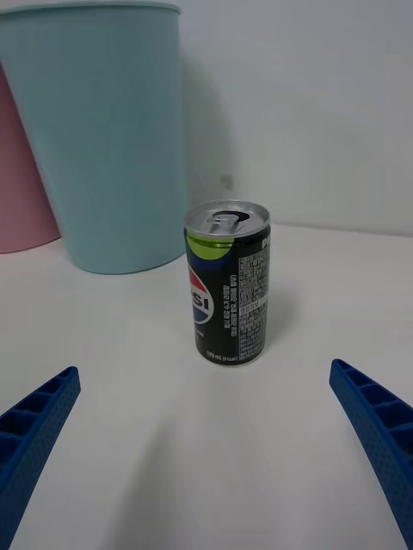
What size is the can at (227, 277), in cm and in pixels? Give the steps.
Physical span: about 11.1 cm
Edge pixels: (227, 200), (227, 364)
Apparent span = 364 - 200 = 164 px
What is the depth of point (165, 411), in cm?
21.0
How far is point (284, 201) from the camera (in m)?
0.415
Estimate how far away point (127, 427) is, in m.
0.202
